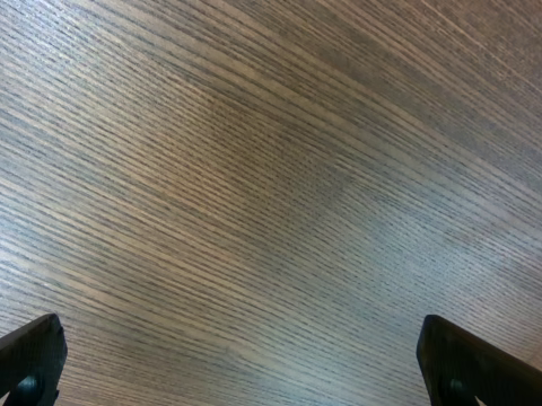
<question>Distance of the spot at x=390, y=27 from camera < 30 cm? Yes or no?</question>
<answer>Yes</answer>
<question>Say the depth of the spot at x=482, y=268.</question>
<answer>18.5 cm</answer>
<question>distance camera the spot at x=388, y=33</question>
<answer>13.6 cm</answer>
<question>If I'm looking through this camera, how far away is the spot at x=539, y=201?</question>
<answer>17.8 cm</answer>
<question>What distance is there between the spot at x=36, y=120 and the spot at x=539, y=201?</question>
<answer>21.4 cm</answer>
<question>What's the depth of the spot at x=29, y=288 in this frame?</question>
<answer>13.5 cm</answer>
